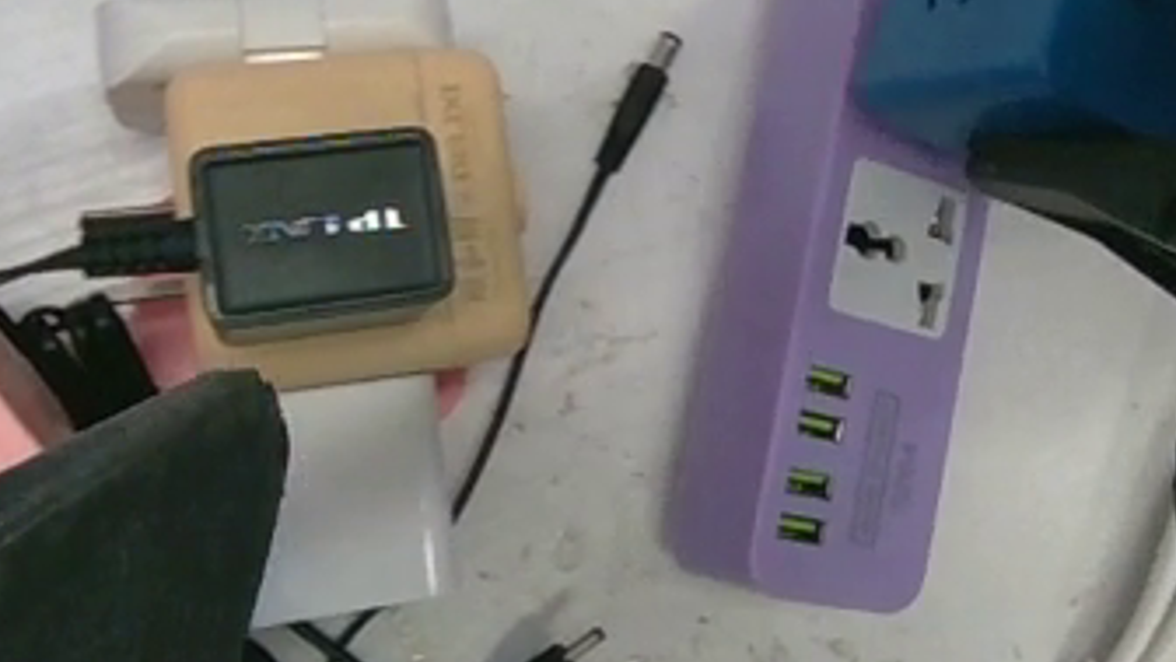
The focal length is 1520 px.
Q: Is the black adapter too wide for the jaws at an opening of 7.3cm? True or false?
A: False
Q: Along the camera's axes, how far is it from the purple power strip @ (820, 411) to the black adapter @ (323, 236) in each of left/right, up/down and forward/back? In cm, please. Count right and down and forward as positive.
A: [-7.3, -3.8, -11.4]
